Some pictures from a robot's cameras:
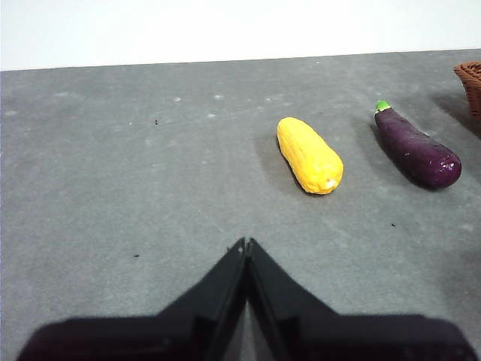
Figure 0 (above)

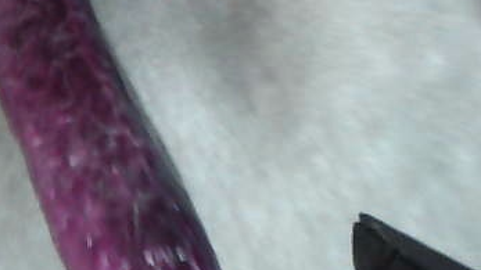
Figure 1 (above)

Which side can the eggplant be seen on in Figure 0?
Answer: right
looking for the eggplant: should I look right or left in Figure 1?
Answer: left
